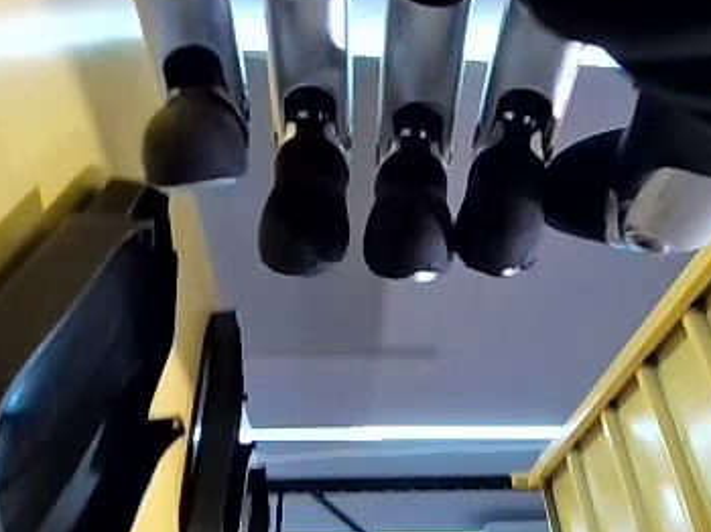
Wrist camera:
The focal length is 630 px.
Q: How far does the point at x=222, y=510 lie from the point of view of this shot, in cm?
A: around 66.0 centimetres
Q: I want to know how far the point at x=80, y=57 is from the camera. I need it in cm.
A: around 39.6 centimetres
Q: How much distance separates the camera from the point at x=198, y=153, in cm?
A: around 12.1 centimetres
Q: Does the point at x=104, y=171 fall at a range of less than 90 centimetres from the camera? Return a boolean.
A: true
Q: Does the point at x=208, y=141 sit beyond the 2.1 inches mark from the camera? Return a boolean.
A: true
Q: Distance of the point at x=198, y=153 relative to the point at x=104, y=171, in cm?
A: around 34.0 centimetres
